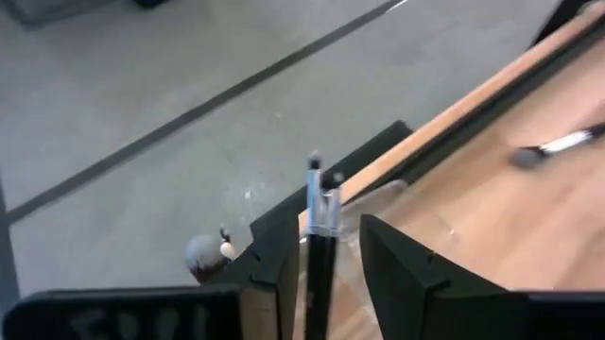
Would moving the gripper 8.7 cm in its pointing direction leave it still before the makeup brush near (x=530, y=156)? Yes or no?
yes
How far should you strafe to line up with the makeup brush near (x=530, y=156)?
It comes to 20.2 cm to the right.
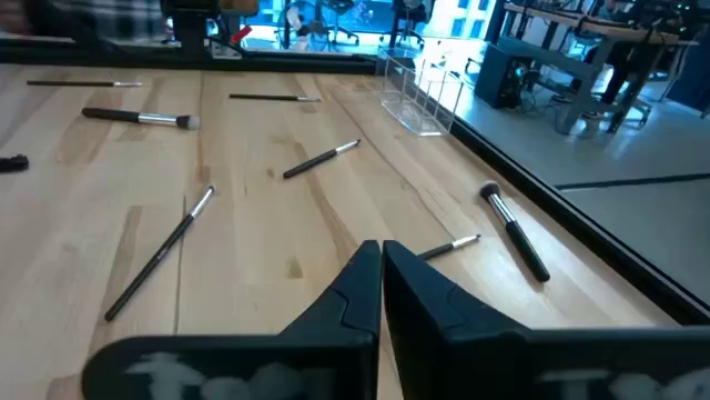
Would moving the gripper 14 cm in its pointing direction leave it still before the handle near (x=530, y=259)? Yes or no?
yes
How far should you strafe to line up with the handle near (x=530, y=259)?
It comes to 14.2 cm to the right.
